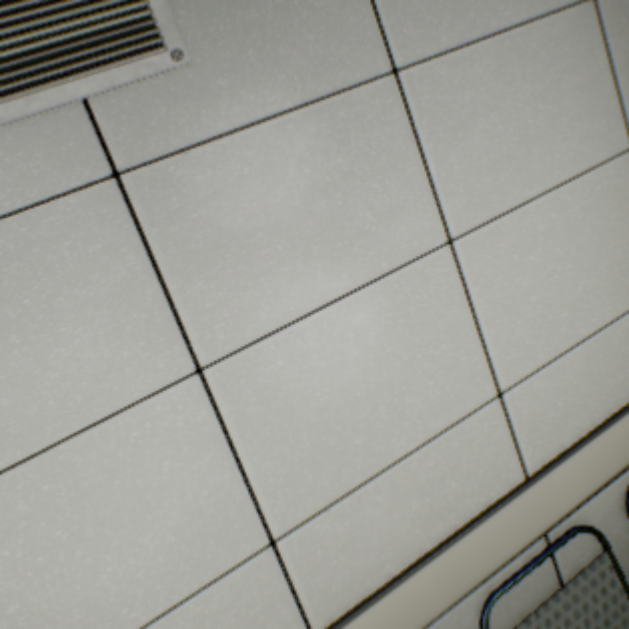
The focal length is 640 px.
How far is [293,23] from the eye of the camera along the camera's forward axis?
158 centimetres

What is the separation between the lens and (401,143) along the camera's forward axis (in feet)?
5.77

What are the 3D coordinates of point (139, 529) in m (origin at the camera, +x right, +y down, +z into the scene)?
(-0.41, 0.49, 1.44)

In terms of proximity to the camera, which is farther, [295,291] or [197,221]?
[295,291]

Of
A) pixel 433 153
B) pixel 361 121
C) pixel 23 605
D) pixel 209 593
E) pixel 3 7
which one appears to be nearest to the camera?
pixel 3 7

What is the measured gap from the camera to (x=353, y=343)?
171 cm

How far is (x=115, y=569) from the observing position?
1.42 metres

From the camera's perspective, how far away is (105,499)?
140 cm

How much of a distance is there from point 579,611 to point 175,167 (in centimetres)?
178

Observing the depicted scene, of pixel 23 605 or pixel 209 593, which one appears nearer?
pixel 23 605

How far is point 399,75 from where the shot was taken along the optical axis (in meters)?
1.74

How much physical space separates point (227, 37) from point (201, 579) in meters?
1.30

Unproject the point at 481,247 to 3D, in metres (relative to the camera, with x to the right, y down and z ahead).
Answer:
(0.47, -0.20, 1.91)

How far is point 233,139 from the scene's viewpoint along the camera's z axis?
151cm

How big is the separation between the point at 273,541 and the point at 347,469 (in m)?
0.27

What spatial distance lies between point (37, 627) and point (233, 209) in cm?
103

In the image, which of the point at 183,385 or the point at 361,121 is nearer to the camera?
the point at 183,385

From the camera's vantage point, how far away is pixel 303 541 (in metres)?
1.66

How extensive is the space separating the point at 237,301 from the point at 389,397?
20.6 inches

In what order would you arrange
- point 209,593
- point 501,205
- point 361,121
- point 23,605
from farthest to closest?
point 501,205
point 361,121
point 209,593
point 23,605

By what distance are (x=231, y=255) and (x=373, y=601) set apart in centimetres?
99

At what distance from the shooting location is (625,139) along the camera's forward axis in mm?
2196

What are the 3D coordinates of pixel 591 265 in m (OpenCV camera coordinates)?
(0.86, -0.16, 2.14)
